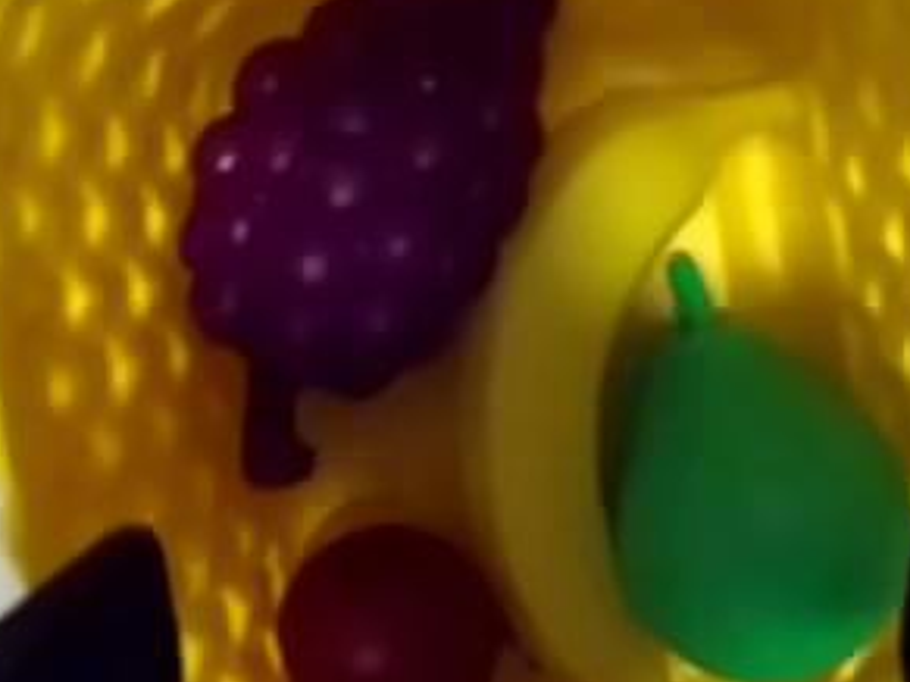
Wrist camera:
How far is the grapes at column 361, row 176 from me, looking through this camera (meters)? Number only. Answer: 0.224
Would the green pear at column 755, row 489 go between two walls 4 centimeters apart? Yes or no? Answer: No
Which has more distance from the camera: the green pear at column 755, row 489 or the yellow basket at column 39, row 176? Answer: green pear
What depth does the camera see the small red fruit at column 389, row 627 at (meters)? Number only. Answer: 0.231
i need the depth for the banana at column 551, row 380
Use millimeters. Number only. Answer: 244
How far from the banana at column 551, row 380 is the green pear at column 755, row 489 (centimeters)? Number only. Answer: 4.6
